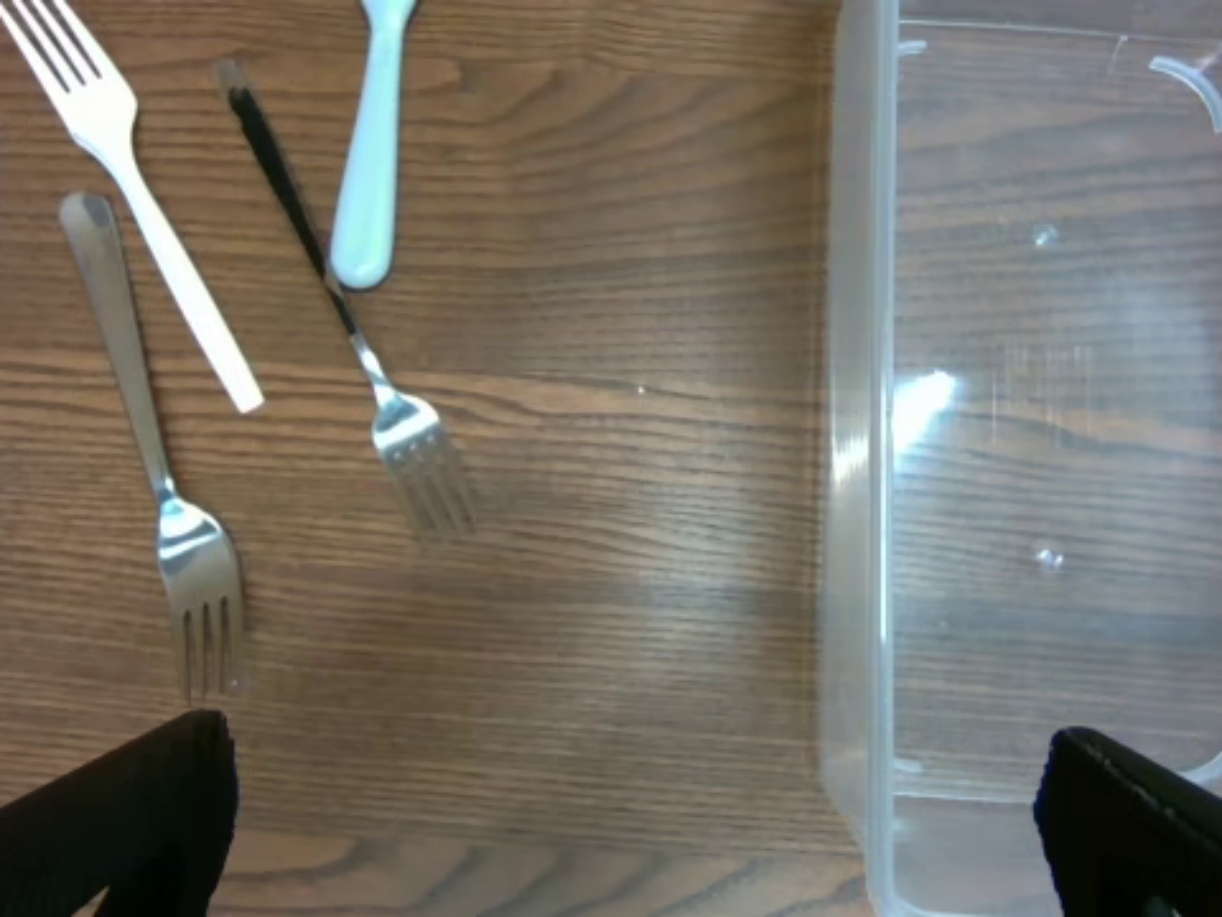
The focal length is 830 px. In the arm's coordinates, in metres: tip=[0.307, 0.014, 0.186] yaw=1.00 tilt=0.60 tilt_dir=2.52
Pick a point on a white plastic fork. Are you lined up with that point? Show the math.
White plastic fork: at (82, 80)
Going straight down, the gripper lands at: (619, 639)
Error right in the picture ≈ -0.203 m
Error up in the picture ≈ 0.202 m
Picture right, in the arm's axes = (cos(yaw), sin(yaw)) = (cos(1.00), sin(1.00)) = (0.540, 0.841)
Picture up, in the arm's axes = (-sin(yaw), cos(yaw)) = (-0.841, 0.540)
Move = error right × picture right + error up × picture up = -0.203 × (0.540, 0.841) + 0.202 × (-0.841, 0.540) = (-0.280, -0.062) m
New position = tip + move = (0.307, 0.014) + (-0.280, -0.062) = (0.027, -0.048) m
Distance to move = √((-0.280)² + (-0.062)²) = 0.287 m
Lined up (within 0.02 m)? 0.287 ≥ 0.02, so no
